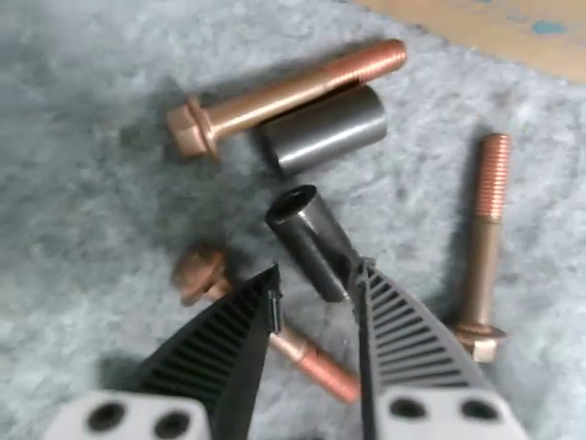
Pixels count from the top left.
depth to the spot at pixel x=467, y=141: 137 mm
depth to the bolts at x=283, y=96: 116 mm
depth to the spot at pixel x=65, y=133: 117 mm
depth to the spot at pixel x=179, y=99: 120 mm
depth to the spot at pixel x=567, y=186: 144 mm
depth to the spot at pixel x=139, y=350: 127 mm
